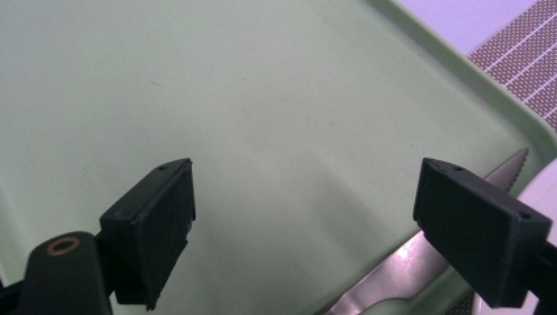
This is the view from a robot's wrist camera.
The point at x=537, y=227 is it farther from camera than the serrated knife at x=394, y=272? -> no
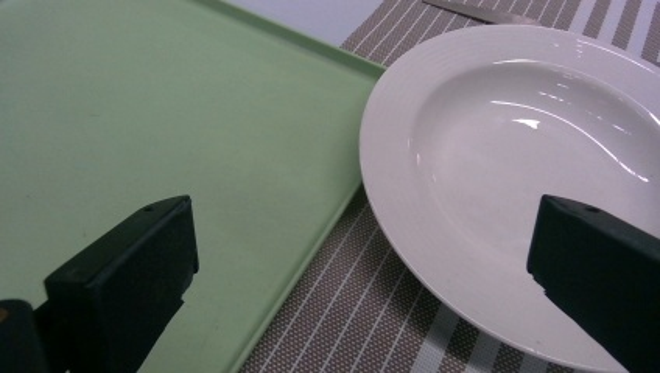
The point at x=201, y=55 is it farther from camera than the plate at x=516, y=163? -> yes
